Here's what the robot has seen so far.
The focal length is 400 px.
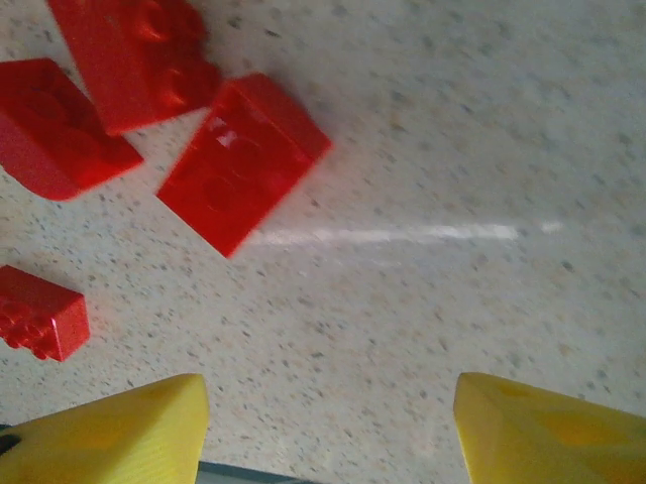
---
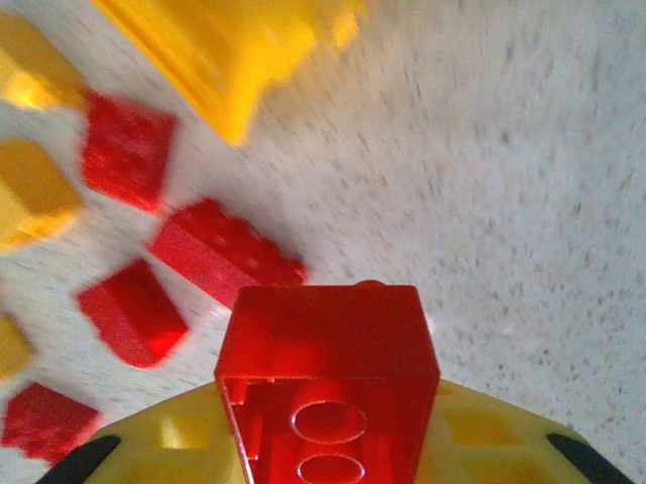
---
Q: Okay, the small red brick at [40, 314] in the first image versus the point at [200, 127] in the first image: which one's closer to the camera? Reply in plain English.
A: The point at [200, 127] in the first image is closer.
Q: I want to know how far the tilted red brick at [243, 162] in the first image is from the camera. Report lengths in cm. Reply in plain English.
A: Looks like 11.3 centimetres.
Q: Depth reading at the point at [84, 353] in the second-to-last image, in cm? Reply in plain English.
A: 22.4 centimetres or so.
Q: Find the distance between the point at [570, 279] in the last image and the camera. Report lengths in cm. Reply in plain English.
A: Depth: 16.9 centimetres.
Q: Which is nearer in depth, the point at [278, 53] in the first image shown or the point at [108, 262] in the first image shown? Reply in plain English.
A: That would be the point at [278, 53] in the first image shown.
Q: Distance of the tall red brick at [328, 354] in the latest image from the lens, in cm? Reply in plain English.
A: Approximately 5.9 centimetres.
